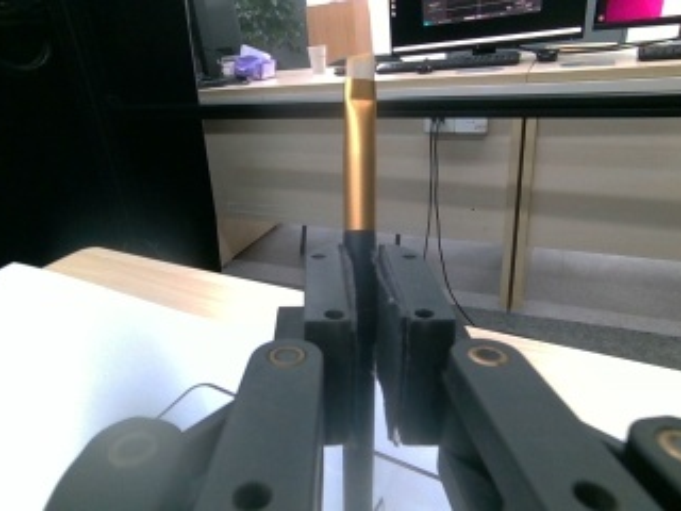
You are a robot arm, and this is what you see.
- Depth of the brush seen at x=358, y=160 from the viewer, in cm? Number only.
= 10.9
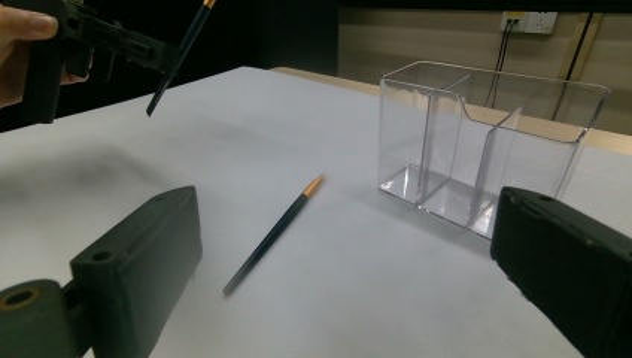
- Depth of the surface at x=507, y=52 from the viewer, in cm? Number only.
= 128.6
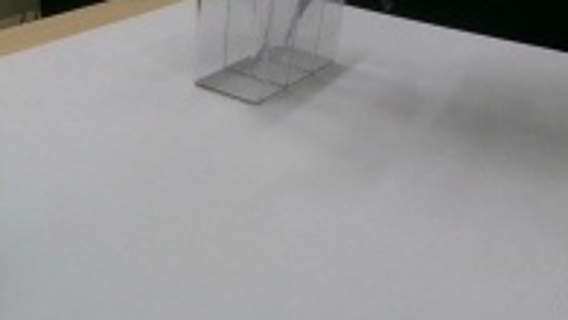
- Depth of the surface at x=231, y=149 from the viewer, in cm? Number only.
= 38.7
